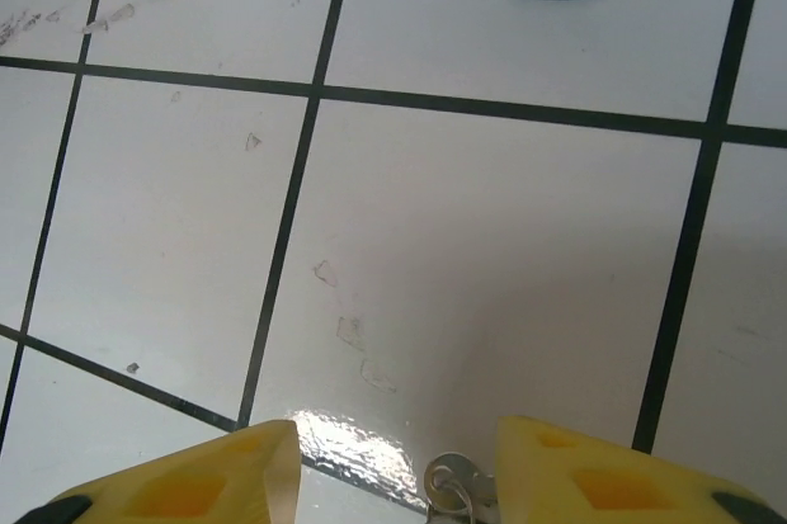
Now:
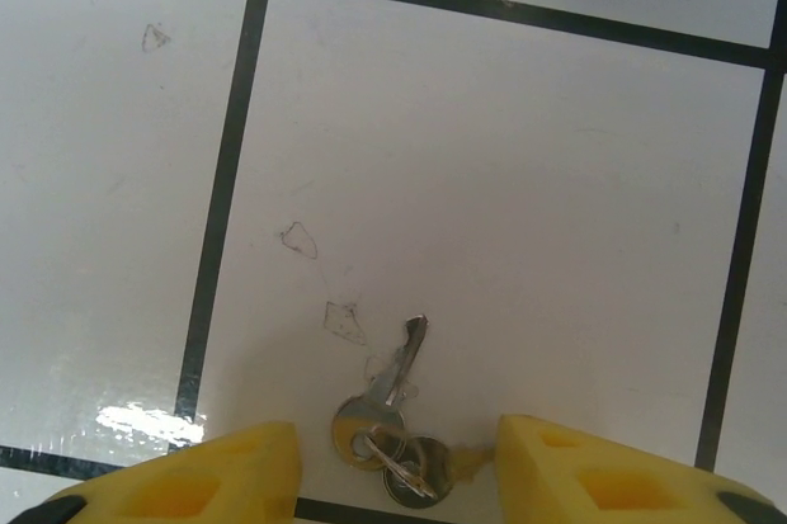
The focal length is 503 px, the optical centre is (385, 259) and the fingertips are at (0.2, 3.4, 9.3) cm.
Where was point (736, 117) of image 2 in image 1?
[673, 181]
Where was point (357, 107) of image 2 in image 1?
[370, 181]
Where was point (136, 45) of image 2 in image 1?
[242, 146]
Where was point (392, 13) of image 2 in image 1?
[401, 116]
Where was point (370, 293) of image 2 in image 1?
[369, 312]
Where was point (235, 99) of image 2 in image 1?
[294, 179]
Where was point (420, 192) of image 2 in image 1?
[410, 240]
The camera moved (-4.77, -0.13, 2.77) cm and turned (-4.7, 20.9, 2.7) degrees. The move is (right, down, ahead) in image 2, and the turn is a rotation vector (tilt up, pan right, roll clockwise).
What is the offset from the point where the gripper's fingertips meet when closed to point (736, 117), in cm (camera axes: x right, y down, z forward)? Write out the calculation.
In image 1: (673, 181)
Lens distortion: small
Corrected for the turn = (673, 181) rotated by (4.7, -20.9, -2.7) degrees = (462, 142)
Disparity in x = 462 - 736 = -274 px
Pixels from centre = 462 - 385 = 77 px
Depth = (focal length * move right - pixels from centre * move ahead) / disparity = (503 * (-4.77) - 77 * 2.77) / (-274) = (-2399.31 - 213.29) / (-274) = -2612.6 / (-274) = 9.5 cm
Right of the camera = (x - centre x) * depth / focal length = (736 - 385) * 9.5 / 503 = 6.6 cm
Down from the camera = (y - centre y) * depth / focal length = (117 - 259) * 9.5 / 503 = -2.7 cm
Offset = (right, down, depth) - fingertips = (6.6, -2.7, 9.5) - (0.2, 3.4, 9.3) = (6.4, -6.1, 0.2) cm
Between the fingers? no
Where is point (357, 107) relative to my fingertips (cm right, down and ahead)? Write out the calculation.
In image 1: (370, 181)
Lens distortion: small
Corrected for the turn = (370, 181) rotated by (4.7, -20.9, -2.7) degrees = (168, 135)
Disparity in x = 168 - 357 = -189 px
Pixels from centre = 168 - 385 = -217 px
Depth = (focal length * move right - pixels from centre * move ahead) / disparity = (503 * (-4.77) - (-217) * 2.77) / (-189) = (-2399.31 - (-601.09)) / (-189) = -1798.22 / (-189) = 9.5 cm
Right of the camera = (x - centre x) * depth / focal length = (357 - 385) * 9.5 / 503 = -0.5 cm
Down from the camera = (y - centre y) * depth / focal length = (107 - 259) * 9.5 / 503 = -2.9 cm
Offset = (right, down, depth) - fingertips = (-0.5, -2.9, 9.5) - (0.2, 3.4, 9.3) = (-0.7, -6.3, 0.2) cm
Between the fingers? no
